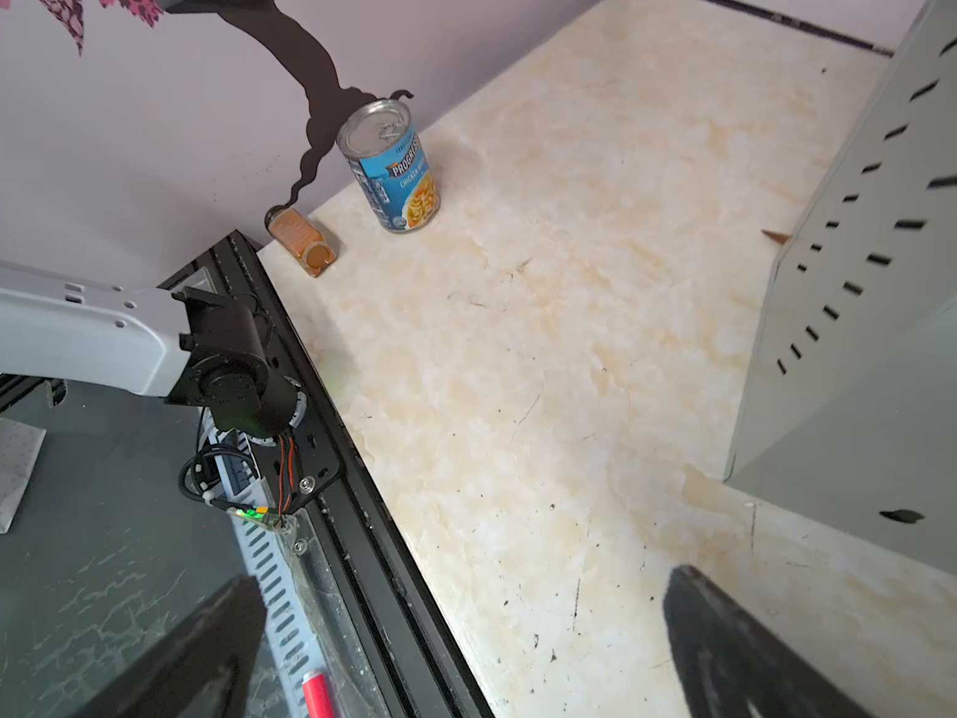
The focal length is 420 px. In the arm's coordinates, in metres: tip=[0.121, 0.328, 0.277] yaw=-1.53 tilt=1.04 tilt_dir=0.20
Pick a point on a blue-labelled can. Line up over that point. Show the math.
Blue-labelled can: at (396, 168)
Spot straight below the gripper: (548, 615)
Offset right in the picture ≈ -0.111 m
Offset up in the picture ≈ 0.389 m
Picture right, in the arm's axes = (cos(yaw), sin(yaw)) = (cos(-1.53), sin(-1.53)) = (0.041, -0.999)
Picture up, in the arm's axes = (-sin(yaw), cos(yaw)) = (0.999, 0.041)
Move = offset right * picture right + offset up * picture up = -0.111 * (0.041, -0.999) + 0.389 * (0.999, 0.041) = (0.384, 0.127) m
Goal = tip + move = (0.121, 0.328) + (0.384, 0.127) = (0.505, 0.455) m
Distance to move = sqrt(0.384^2 + 0.127^2) = 0.404 m
Lined up already (within 0.02 m)? 0.404 >= 0.02, so no
